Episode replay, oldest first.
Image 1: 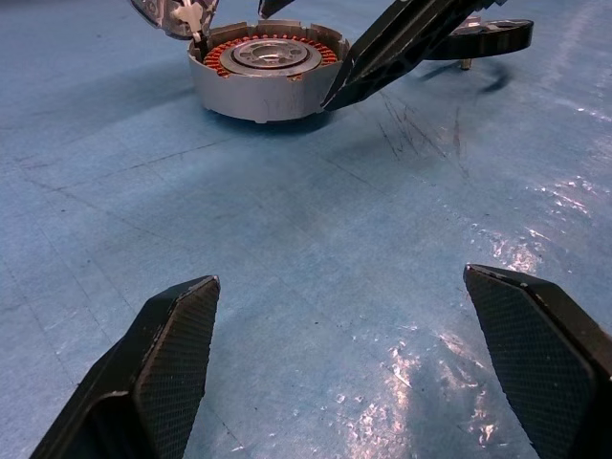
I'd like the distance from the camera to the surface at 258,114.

19.1 cm

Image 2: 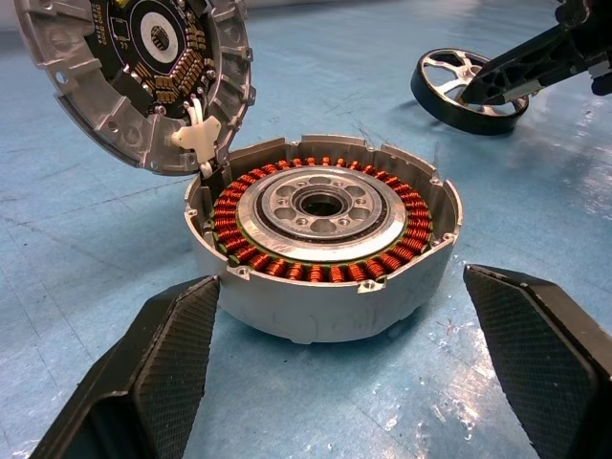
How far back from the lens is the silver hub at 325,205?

14.4 cm

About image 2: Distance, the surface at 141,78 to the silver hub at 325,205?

7.6 cm

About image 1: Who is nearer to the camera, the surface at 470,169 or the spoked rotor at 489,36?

The surface at 470,169

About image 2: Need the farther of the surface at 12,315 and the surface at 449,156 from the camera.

The surface at 449,156

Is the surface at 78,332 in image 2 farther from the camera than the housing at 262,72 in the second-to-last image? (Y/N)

N

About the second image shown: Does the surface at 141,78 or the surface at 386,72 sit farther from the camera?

The surface at 386,72

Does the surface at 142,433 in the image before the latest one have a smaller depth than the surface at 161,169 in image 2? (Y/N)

Y

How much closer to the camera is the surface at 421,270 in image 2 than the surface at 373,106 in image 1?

11.8 cm

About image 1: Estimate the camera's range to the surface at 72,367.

11.2 cm

